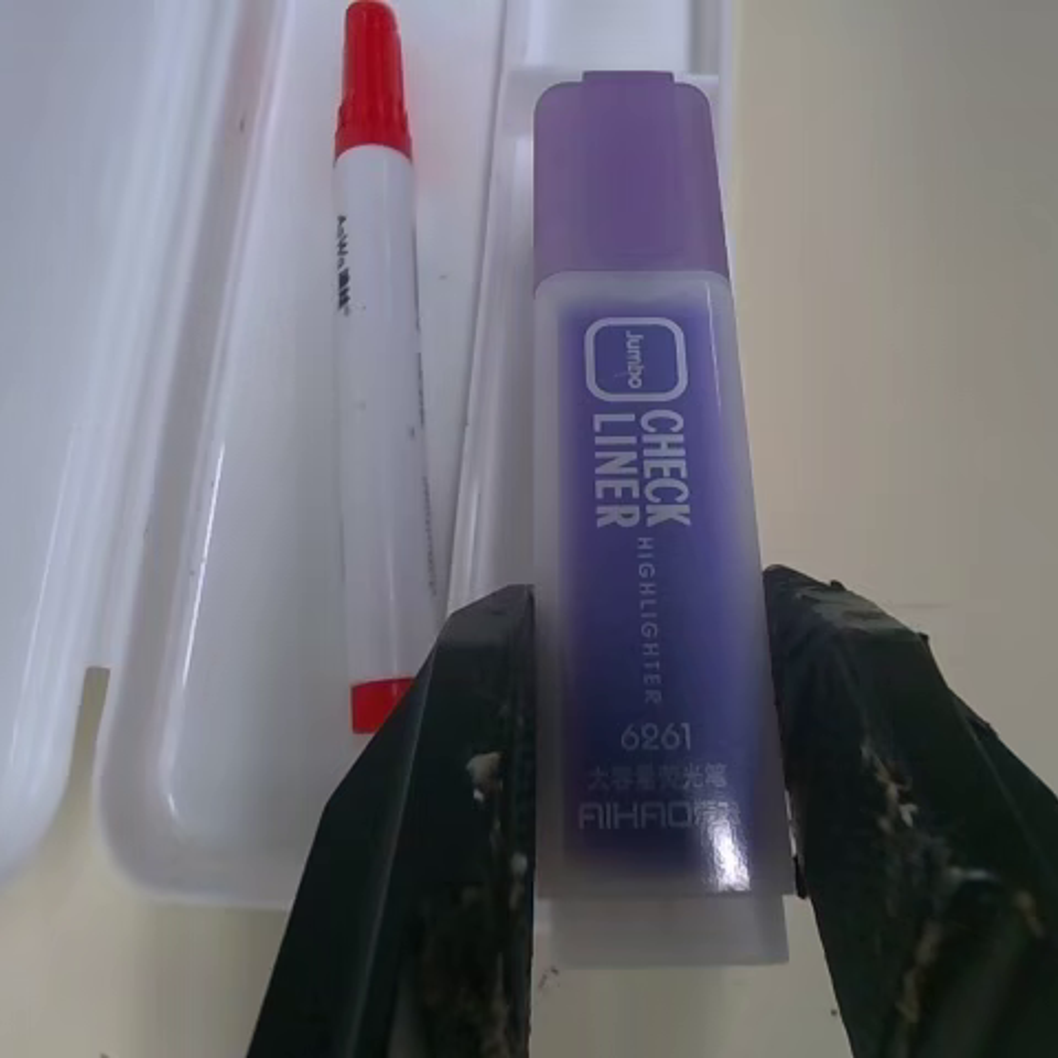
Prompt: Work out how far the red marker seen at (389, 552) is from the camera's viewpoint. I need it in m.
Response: about 0.136 metres

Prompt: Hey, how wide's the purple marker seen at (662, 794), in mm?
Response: about 23 millimetres

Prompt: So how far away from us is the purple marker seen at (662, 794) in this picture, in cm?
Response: about 8.0 centimetres

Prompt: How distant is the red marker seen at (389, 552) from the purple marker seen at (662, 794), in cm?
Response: about 7.0 centimetres

